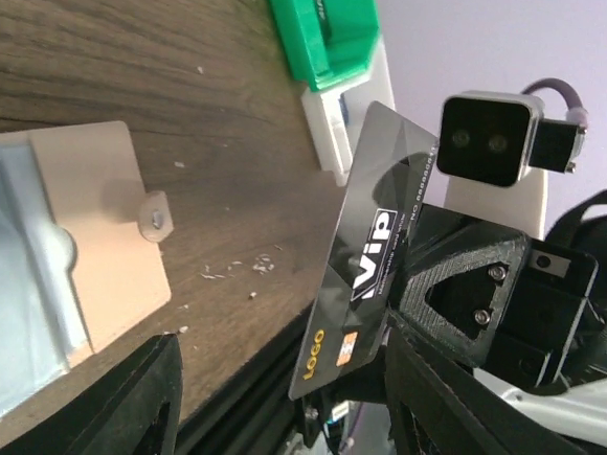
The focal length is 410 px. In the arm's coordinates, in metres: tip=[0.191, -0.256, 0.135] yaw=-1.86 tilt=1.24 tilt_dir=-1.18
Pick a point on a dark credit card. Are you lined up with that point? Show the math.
Dark credit card: at (395, 156)
Spot straight below the gripper: (284, 356)
Error right in the image ≈ 0.028 m
Error up in the image ≈ 0.053 m
Image right, in the arm's axes = (cos(yaw), sin(yaw)) = (cos(-1.86), sin(-1.86)) = (-0.285, -0.958)
Image up, in the arm's axes = (-sin(yaw), cos(yaw)) = (0.958, -0.285)
Move = error right × image right + error up × image up = 0.028 × (-0.285, -0.958) + 0.053 × (0.958, -0.285) = (0.043, -0.042) m
Target = tip + move = (0.191, -0.256) + (0.043, -0.042) = (0.234, -0.298) m
Length of the move = √(0.043² + (-0.042)²) = 0.060 m
Lined up (within 0.02 m)? 0.060 ≥ 0.02, so no
